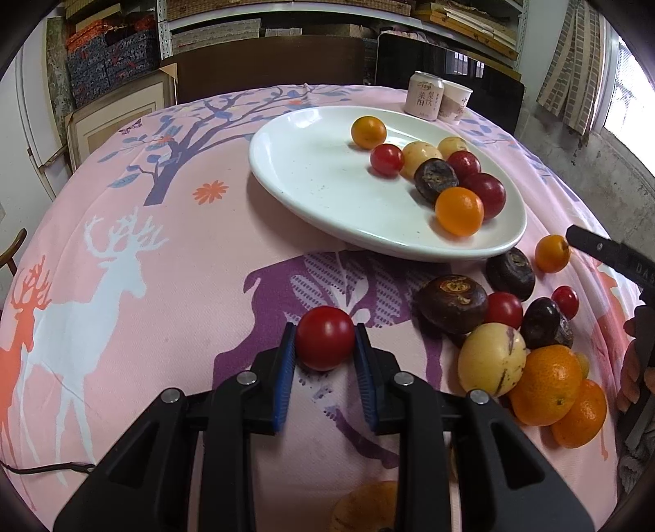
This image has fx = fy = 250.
the red cherry tomato @ (326, 337)_width - 0.026 meters
deeper object, the drink can @ (424, 96) vs the red cherry tomato @ (326, 337) - The drink can
farther of the white oval plate @ (311, 176) and the paper cup @ (455, 101) - The paper cup
3D dist the paper cup @ (455, 101) to the white oval plate @ (311, 176) - 0.384 meters
